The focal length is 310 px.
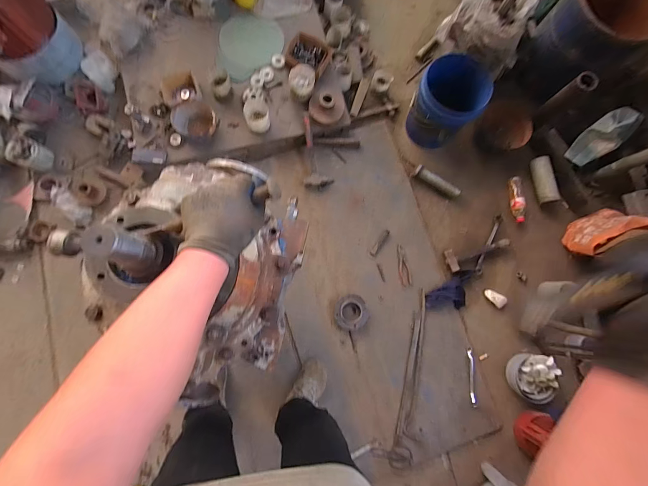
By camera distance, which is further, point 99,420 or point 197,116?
point 197,116

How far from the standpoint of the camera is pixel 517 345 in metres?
1.406

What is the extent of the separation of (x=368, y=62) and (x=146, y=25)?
107.4 centimetres

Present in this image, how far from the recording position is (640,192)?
4.500 feet

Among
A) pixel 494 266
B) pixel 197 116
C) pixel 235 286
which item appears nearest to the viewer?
pixel 235 286

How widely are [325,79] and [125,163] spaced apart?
100.9 centimetres

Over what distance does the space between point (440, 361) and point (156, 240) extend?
4.197 ft

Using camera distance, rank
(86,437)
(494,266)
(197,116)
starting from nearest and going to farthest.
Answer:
(86,437), (197,116), (494,266)

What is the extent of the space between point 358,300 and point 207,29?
1417 mm

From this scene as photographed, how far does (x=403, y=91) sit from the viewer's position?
1587 mm

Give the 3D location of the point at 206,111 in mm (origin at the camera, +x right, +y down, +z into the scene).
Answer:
(-505, -564, 1321)

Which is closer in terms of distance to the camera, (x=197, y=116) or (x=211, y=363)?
(x=211, y=363)

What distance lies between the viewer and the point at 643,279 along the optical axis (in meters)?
0.259

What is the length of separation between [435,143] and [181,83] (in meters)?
1.168

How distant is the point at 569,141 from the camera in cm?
149.7

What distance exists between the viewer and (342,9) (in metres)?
1.506

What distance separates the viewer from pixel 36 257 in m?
1.295

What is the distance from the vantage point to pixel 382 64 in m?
1.676

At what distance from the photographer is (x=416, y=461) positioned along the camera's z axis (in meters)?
1.300

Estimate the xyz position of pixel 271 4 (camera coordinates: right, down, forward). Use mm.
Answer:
(-259, -1169, 1507)

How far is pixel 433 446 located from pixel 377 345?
478 mm

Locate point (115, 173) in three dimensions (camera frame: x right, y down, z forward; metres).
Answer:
(-0.941, -0.316, 1.391)

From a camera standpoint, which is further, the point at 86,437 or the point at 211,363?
the point at 211,363
